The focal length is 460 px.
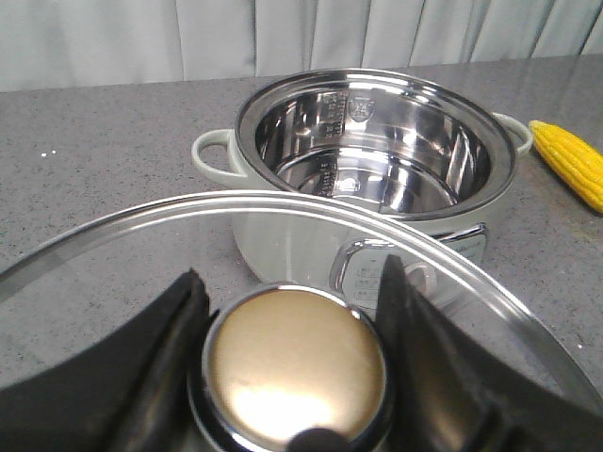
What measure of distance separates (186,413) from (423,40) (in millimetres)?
833

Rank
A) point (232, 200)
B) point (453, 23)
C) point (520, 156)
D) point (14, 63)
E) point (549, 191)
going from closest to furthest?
1. point (232, 200)
2. point (520, 156)
3. point (549, 191)
4. point (14, 63)
5. point (453, 23)

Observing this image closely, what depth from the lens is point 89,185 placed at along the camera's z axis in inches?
20.64

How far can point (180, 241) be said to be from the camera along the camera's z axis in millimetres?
443

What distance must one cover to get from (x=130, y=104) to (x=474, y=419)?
681 mm

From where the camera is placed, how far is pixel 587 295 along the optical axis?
0.441 meters

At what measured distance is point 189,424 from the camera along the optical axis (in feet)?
0.314

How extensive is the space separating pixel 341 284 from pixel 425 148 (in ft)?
0.855

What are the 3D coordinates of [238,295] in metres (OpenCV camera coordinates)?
(-0.015, 0.021, 0.106)

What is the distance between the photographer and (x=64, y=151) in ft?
1.877

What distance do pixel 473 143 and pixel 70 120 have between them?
514mm

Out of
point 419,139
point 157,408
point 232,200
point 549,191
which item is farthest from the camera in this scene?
point 549,191

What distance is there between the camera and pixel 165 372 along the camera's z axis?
0.086 m

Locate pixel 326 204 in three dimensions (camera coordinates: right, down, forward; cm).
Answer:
(1.0, 0.0, 19.5)

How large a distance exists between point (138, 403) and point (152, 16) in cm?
68.4

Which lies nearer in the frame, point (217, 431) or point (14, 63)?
point (217, 431)

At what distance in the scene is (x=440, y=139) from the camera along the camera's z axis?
458 millimetres

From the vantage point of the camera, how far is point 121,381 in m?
0.071

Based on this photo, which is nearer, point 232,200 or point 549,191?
point 232,200

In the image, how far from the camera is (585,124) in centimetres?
70.9

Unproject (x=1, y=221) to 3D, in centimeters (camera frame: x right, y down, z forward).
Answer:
(-30.4, 1.7, 47.1)

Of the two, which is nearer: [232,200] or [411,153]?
[232,200]

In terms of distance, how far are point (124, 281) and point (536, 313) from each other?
1.210 feet
